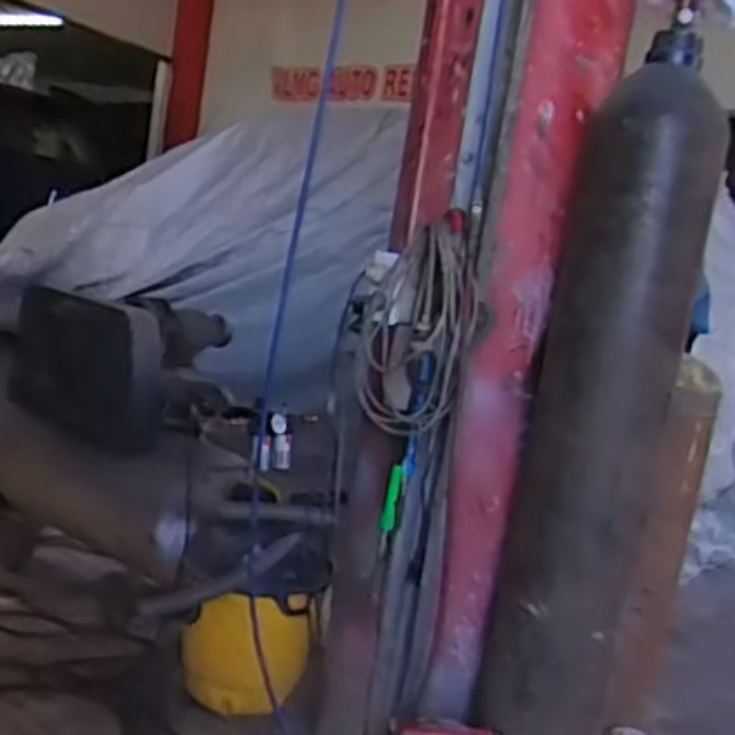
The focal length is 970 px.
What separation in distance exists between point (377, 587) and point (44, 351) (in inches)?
52.52

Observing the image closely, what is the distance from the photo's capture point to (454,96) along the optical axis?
5.691ft

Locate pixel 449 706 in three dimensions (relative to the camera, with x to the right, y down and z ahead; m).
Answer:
(0.155, 0.641, 1.814)

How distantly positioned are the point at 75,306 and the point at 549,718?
158.3cm

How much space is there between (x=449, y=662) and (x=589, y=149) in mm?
958

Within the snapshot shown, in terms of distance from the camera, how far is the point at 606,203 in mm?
1623

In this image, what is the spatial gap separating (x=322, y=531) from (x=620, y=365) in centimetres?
77.5

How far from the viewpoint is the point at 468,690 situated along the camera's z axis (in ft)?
5.82

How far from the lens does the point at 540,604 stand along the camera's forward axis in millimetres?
1631

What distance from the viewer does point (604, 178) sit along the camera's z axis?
64.05 inches

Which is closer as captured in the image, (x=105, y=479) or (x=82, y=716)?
(x=82, y=716)

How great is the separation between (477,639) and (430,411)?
1.493ft

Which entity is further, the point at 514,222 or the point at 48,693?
the point at 48,693

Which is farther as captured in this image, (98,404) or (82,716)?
(98,404)

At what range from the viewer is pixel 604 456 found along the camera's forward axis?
5.188ft

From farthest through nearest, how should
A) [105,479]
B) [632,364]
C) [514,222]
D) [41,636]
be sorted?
[105,479] → [41,636] → [514,222] → [632,364]

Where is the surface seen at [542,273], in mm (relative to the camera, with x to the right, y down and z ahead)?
(310, -167, 1740)

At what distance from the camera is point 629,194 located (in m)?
1.58

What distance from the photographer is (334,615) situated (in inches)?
75.27

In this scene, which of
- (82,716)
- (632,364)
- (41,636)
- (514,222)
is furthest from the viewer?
(41,636)

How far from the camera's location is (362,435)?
1.89 m

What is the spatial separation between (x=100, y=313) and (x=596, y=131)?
1387 millimetres

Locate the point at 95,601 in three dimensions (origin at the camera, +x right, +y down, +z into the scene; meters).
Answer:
(-0.719, 0.617, 2.544)
